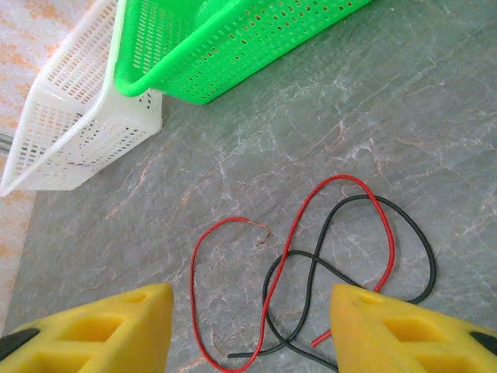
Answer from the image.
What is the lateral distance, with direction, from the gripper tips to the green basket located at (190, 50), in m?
0.054 metres left.
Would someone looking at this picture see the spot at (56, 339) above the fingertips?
No.
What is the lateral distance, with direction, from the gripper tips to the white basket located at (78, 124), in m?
0.202 metres left.
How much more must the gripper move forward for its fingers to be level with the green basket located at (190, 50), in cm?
About 21.9 centimetres.
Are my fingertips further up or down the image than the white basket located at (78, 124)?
Down.
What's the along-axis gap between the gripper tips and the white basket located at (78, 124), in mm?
About 278 millimetres.
